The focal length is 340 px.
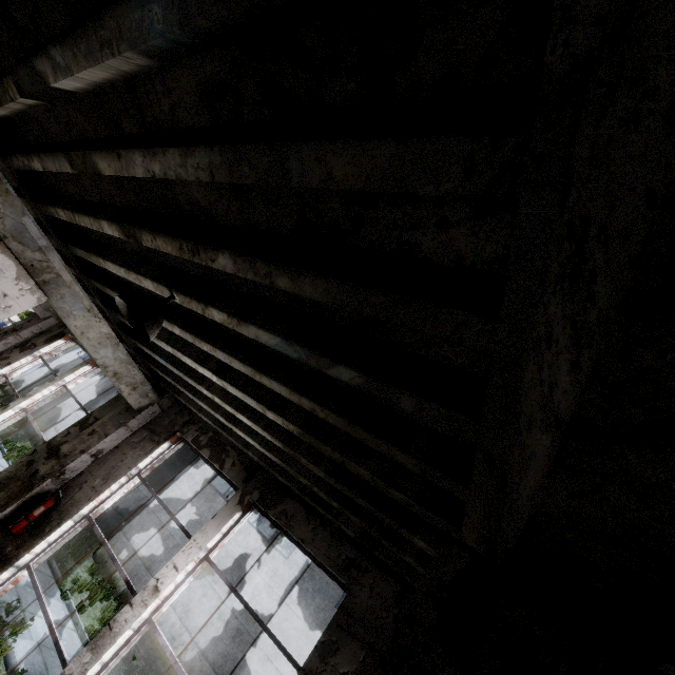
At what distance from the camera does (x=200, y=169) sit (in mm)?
1624

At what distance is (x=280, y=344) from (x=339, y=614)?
124 inches

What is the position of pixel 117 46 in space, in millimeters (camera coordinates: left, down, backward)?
(978, -1292, -1501)

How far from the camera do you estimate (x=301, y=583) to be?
12352 millimetres

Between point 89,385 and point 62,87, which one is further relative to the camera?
point 89,385

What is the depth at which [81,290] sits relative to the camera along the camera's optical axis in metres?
4.64

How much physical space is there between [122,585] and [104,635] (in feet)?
42.5

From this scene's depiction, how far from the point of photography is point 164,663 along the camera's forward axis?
1116 centimetres

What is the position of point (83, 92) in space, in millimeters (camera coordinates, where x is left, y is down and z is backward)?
(1695, -1639, -2256)

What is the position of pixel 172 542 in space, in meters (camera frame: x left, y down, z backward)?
(6.95, 8.64, -14.21)

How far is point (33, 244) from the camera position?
4.19 meters

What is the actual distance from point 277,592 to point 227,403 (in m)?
12.0

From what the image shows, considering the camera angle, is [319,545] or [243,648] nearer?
[319,545]

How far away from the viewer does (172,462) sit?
19141 mm

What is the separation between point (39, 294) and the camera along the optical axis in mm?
4352

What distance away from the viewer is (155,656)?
11.3 meters

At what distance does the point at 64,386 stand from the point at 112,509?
13.6 meters

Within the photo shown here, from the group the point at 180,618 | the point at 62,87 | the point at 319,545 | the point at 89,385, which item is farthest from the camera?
the point at 89,385

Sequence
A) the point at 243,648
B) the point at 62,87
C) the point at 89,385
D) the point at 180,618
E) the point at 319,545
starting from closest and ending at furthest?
the point at 62,87 < the point at 319,545 < the point at 243,648 < the point at 180,618 < the point at 89,385

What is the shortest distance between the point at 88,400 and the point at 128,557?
12.4 m

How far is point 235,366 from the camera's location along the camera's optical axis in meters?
2.94

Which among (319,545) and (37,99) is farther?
(319,545)

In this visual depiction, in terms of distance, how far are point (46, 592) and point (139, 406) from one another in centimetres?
797
